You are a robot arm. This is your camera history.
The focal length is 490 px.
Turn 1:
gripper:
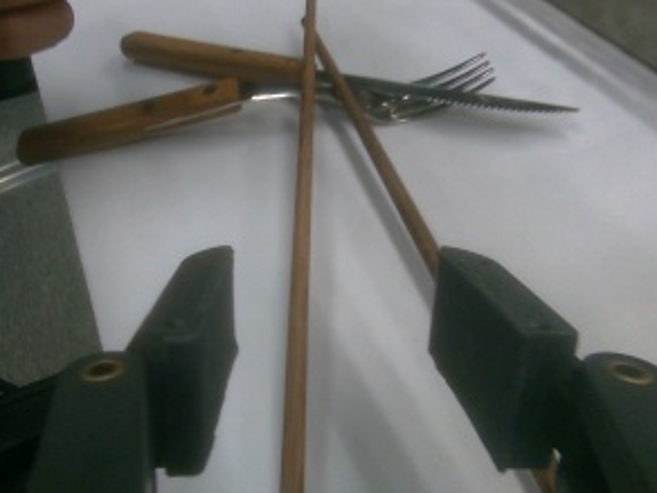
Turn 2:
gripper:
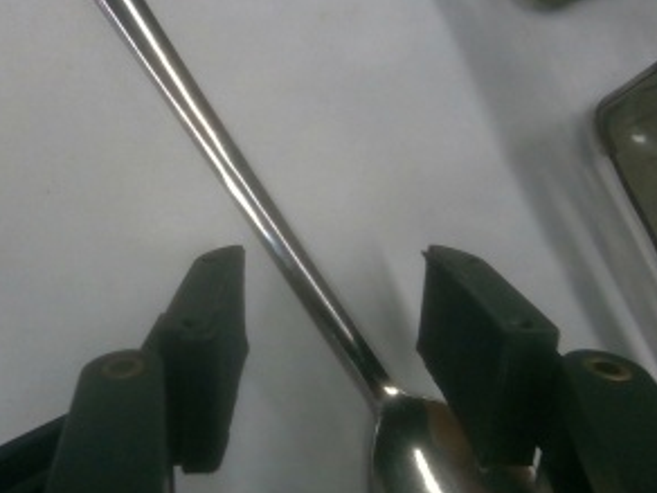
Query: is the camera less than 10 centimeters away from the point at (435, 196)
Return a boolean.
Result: False
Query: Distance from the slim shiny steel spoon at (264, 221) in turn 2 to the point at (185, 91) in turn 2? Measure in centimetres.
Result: Approximately 4.0 centimeters
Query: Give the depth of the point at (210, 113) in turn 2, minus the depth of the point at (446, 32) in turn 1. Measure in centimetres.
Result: -12.0 centimeters
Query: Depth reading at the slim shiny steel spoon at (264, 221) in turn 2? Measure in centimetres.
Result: Approximately 12.0 centimeters
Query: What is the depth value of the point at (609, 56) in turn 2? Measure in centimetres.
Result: Approximately 14.5 centimeters
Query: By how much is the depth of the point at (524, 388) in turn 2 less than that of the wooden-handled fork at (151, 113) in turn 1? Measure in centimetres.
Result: 12.5 centimeters
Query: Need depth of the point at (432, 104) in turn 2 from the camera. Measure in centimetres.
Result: Approximately 13.4 centimeters
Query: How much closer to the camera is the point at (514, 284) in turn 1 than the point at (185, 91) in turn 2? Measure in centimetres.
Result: 3.8 centimeters
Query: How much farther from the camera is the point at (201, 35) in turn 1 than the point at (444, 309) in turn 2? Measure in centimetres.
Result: 16.2 centimeters
